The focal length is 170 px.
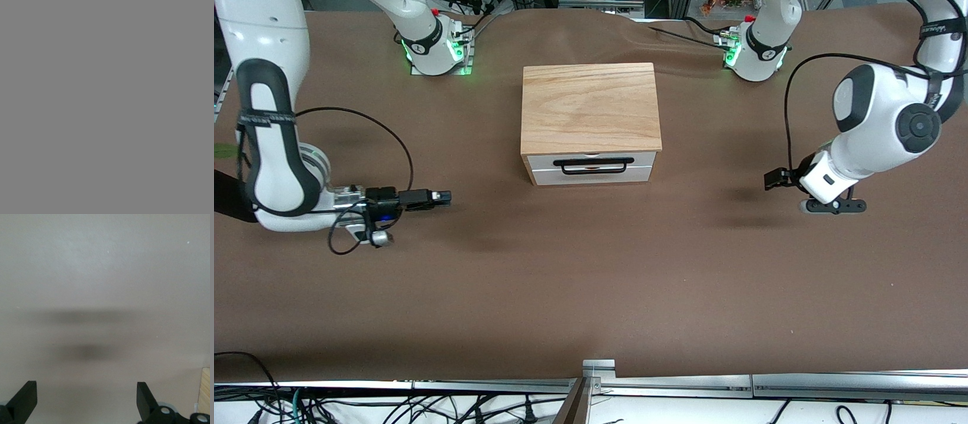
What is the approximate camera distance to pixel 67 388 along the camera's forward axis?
1.321 feet

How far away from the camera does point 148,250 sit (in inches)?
13.91

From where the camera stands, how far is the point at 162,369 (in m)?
0.418

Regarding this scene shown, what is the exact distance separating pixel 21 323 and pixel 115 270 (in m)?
0.230

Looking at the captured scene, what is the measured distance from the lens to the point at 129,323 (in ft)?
1.259

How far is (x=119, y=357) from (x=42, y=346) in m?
0.178

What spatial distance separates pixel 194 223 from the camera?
0.352m

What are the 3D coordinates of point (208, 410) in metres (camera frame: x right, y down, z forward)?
(0.250, 0.223, 0.416)

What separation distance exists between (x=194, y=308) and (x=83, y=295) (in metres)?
0.253

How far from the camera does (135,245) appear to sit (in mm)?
349

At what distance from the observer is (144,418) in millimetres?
120

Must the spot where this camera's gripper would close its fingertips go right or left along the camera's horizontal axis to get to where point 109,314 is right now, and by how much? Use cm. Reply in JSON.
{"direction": "right", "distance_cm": 2.7}

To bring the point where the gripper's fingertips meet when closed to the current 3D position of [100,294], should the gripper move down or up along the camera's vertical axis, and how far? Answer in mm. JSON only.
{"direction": "up", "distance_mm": 117}

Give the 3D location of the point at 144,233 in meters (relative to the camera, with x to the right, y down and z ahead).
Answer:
(0.080, -0.173, 0.345)

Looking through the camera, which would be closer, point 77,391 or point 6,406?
point 6,406

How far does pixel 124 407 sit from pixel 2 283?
0.407 metres

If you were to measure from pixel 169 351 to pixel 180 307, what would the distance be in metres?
0.107

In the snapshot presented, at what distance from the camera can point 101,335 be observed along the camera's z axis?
0.383 m

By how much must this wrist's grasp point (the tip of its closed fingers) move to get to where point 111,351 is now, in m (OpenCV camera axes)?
(0.032, 0.012, 0.231)

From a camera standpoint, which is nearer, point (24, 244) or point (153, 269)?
point (24, 244)

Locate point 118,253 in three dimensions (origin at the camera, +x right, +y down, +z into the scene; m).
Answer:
(0.028, -0.134, 0.348)

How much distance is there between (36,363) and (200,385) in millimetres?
412

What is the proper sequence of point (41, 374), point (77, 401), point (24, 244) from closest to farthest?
point (24, 244) < point (41, 374) < point (77, 401)

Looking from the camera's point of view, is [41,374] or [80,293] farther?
[41,374]

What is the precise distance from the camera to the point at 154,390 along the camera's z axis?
1.406ft

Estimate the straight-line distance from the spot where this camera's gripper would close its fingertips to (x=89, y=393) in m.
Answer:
0.278

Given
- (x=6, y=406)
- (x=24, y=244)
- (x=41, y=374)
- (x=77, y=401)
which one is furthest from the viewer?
(x=77, y=401)
